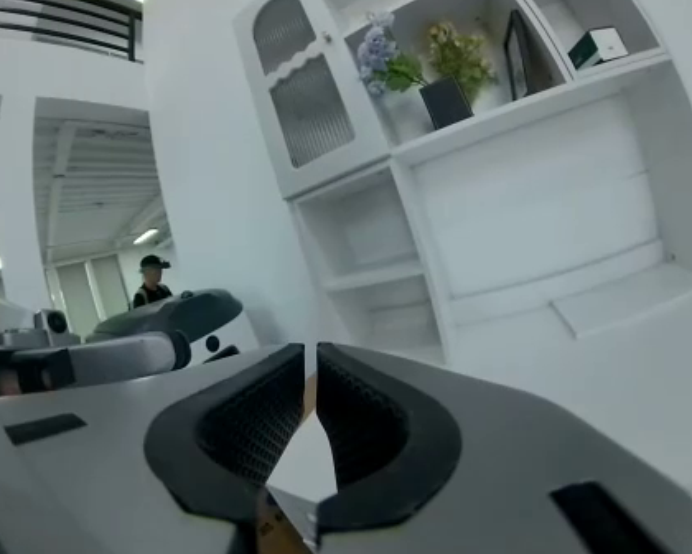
Distance, the point at (392,226) to the point at (462,114)? (in millimeters) No need to be exact. Leave out the unit.
Answer: 395
Would you say the point at (106,167) sits under 1000 mm away from the camera? Write 1 for yes and 0 for no.
Answer: 0
So is the point at (310,187) further from the camera than 850 mm, would you say? Write 1 for yes and 0 for no.
Answer: 0
